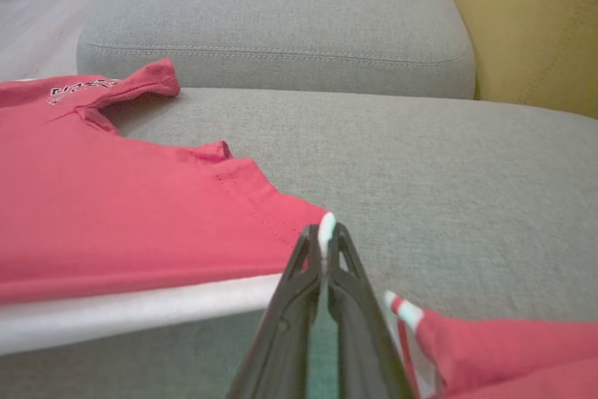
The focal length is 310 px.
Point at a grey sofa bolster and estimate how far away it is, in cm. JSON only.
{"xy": [277, 22], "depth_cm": 37.5}
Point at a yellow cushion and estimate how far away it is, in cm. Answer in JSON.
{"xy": [574, 36], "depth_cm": 31.2}
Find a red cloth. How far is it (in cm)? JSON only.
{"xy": [77, 208], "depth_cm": 15.3}
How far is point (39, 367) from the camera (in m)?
0.127
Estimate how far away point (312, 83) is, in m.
0.380
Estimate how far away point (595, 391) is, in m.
0.098
